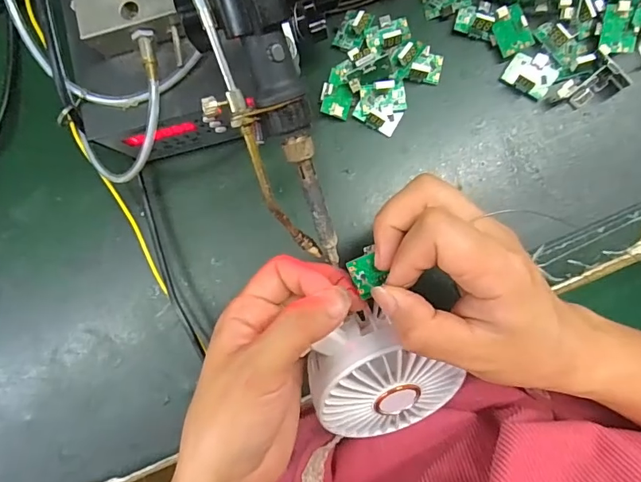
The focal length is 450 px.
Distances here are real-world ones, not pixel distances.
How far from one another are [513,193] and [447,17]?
0.420 ft

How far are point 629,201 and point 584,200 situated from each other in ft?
0.090

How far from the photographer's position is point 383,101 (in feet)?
0.991

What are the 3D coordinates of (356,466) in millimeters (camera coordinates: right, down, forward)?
(26, 166, 340)

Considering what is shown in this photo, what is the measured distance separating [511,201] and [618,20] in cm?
13.1

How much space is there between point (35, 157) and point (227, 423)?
10.40 inches

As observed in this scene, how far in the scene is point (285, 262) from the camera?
0.786ft

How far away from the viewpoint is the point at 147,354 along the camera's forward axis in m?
0.327

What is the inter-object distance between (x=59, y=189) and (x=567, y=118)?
1.202 feet

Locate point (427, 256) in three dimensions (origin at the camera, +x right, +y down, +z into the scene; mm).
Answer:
(45, 6, 189)

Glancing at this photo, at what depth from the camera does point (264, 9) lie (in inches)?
6.24

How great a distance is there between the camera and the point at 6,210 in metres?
0.341

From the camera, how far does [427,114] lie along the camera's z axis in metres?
0.310

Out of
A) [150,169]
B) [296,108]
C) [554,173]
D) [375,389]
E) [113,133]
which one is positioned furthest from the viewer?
[150,169]

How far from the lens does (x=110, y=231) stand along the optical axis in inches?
13.06

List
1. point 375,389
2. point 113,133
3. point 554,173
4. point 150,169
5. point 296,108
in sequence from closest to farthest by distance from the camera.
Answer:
1. point 296,108
2. point 375,389
3. point 113,133
4. point 554,173
5. point 150,169

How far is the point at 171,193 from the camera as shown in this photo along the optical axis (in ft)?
1.077

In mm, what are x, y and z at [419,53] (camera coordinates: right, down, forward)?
(67, -128, 301)

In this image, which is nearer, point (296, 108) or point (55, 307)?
point (296, 108)

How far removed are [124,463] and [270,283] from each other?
7.91 inches

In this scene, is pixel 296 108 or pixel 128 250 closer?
pixel 296 108

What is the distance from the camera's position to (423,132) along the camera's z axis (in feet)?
1.019
